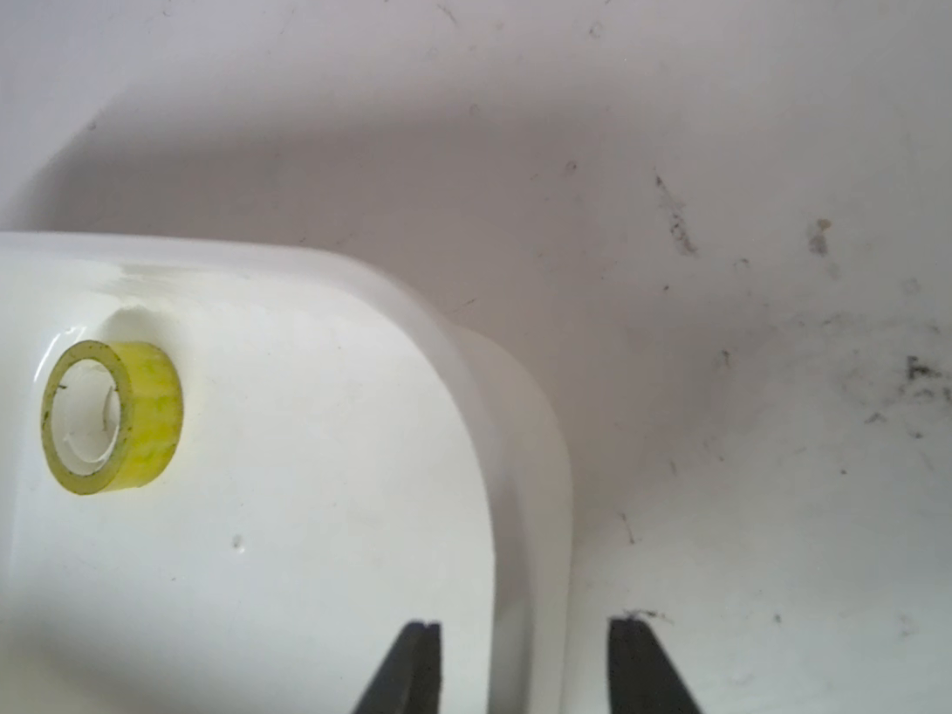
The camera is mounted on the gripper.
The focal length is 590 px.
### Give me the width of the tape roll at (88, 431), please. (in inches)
Somewhere near 1.9 inches.

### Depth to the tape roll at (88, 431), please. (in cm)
It's roughly 20.7 centimeters from the lens.

